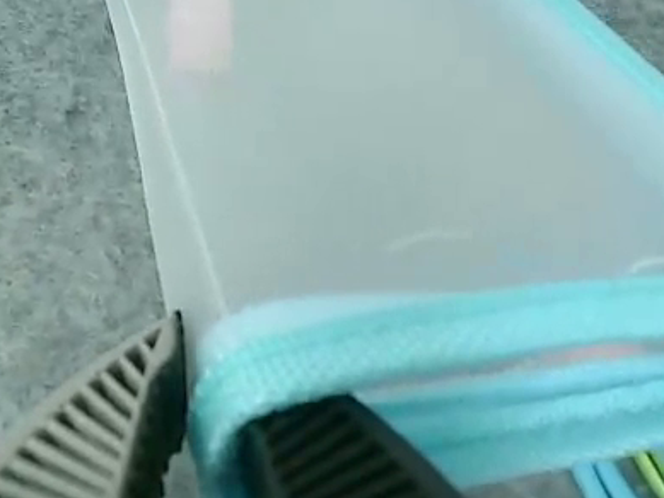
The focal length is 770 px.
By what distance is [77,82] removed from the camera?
194mm

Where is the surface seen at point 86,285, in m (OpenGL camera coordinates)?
(-0.057, -0.009, -0.176)

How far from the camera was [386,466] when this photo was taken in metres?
0.097

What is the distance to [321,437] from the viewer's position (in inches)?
4.09

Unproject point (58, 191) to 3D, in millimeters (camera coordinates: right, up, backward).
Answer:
(-66, 14, -182)

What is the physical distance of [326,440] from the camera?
0.103 meters

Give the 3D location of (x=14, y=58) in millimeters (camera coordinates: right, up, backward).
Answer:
(-82, 49, -193)

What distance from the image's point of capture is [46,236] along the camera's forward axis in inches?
6.98

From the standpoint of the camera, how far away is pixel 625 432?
140 millimetres

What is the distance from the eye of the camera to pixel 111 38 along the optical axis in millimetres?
201

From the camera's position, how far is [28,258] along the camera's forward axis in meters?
0.175

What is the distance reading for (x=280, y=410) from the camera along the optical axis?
10.9 cm

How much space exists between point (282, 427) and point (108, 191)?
100 millimetres
